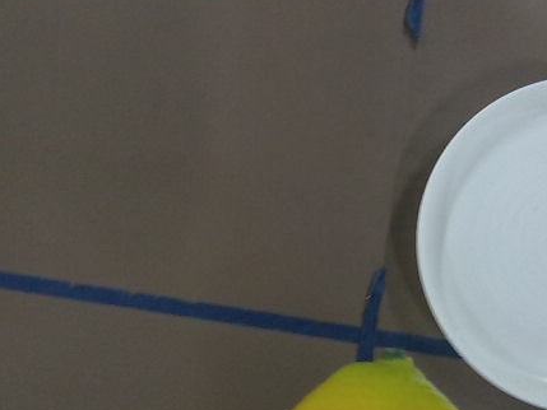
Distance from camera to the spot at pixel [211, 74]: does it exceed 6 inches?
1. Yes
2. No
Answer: 1. Yes
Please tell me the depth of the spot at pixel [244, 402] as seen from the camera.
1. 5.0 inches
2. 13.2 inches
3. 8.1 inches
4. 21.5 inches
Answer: 2. 13.2 inches
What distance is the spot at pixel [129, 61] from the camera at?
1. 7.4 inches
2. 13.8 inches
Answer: 2. 13.8 inches
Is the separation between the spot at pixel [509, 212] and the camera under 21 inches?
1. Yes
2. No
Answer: 1. Yes
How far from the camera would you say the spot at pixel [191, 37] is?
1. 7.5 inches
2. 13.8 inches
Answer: 2. 13.8 inches
